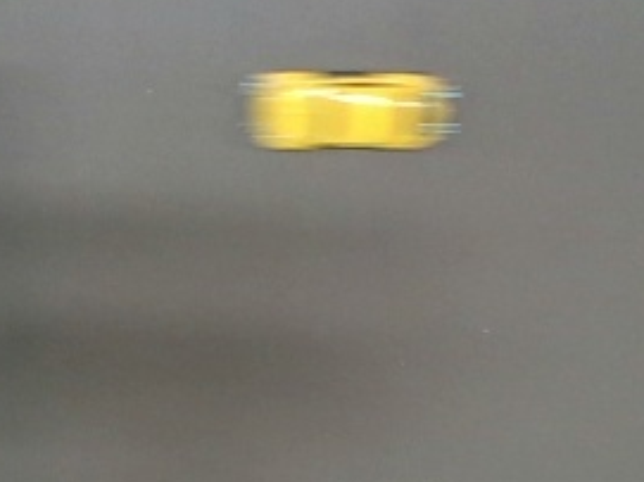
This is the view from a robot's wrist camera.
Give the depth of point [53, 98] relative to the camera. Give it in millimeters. Its depth is about 547 millimeters.
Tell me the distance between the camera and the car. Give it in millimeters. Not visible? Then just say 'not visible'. The camera is 564 millimeters from the car.
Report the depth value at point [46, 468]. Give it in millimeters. Close to 612 millimeters.
